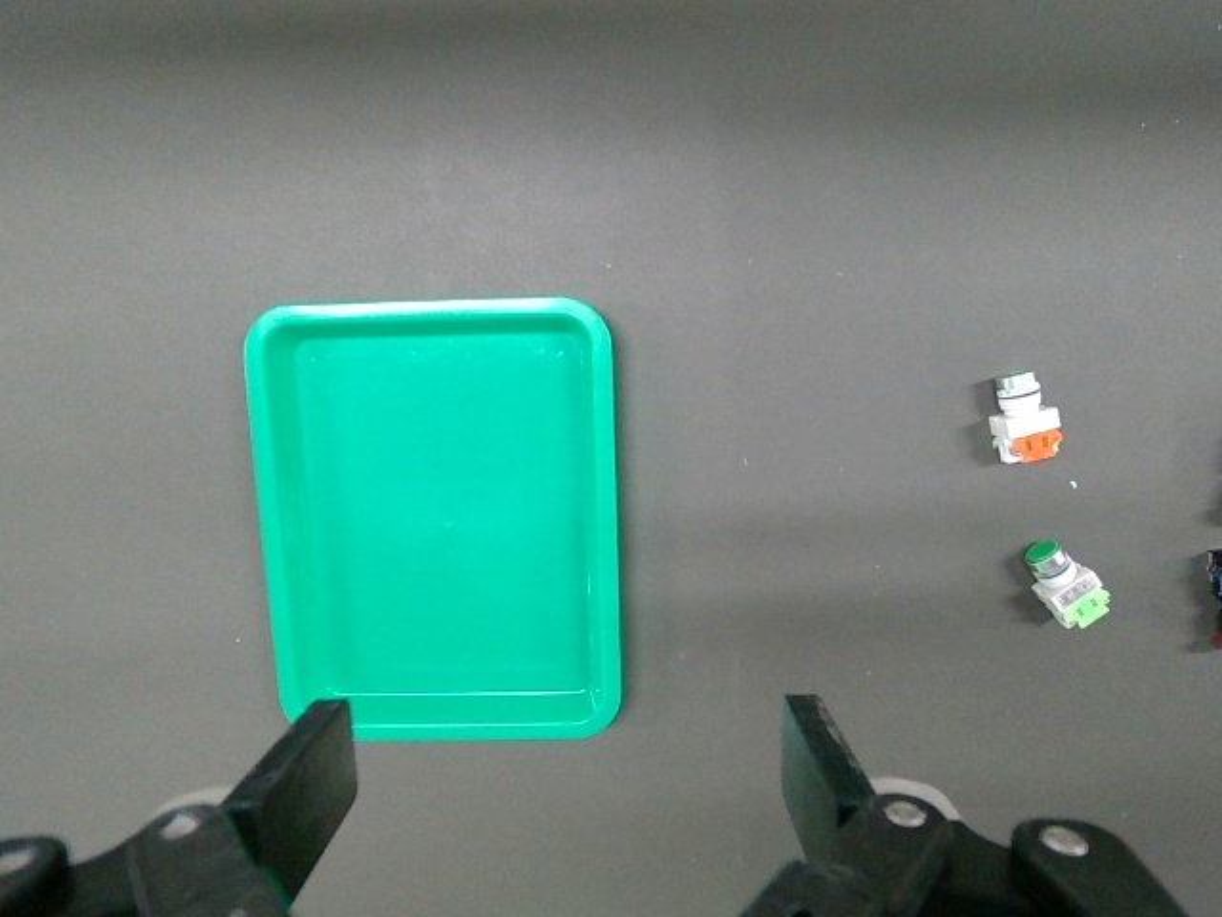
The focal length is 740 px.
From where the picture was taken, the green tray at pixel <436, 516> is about 56.9cm away.
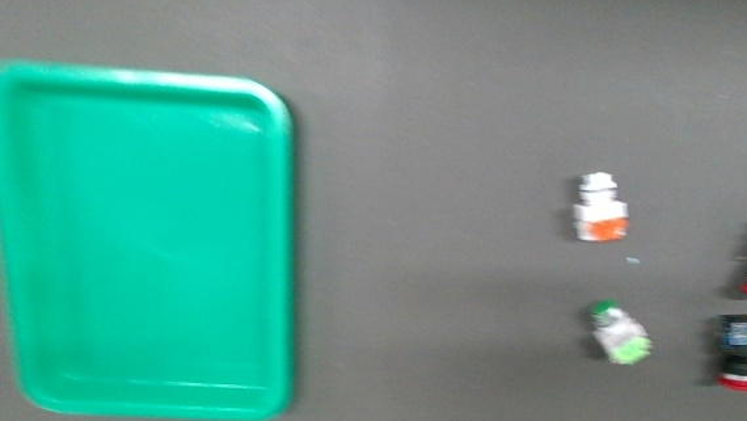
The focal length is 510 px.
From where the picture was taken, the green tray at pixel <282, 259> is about 48.0cm away.
